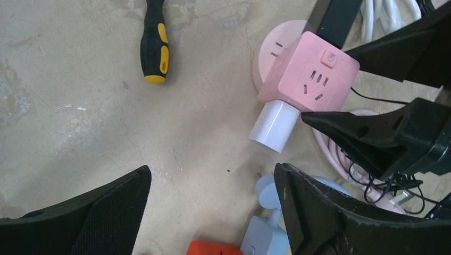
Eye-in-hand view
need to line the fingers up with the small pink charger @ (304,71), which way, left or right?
right
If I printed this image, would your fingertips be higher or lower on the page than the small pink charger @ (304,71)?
lower
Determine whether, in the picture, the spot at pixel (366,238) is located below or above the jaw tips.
below
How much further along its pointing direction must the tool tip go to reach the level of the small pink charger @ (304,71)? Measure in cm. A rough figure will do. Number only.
8
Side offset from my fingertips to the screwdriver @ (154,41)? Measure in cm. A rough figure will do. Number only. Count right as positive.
-7
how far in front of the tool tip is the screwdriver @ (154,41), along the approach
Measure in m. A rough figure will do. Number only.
0.14
